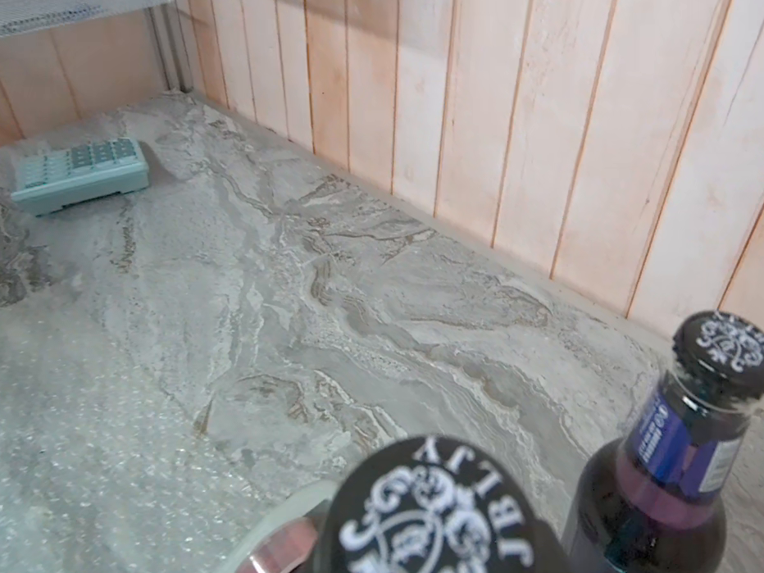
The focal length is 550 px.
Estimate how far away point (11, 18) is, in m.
0.580
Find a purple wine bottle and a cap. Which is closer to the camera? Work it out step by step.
Purple wine bottle: at (647, 520), depth ≈ 18.6 cm
Cap: at (429, 534), depth ≈ 6.6 cm
Comparison: 6.6 < 18.6
Closer to the camera: cap
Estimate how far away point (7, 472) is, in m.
0.355
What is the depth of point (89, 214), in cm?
57.8
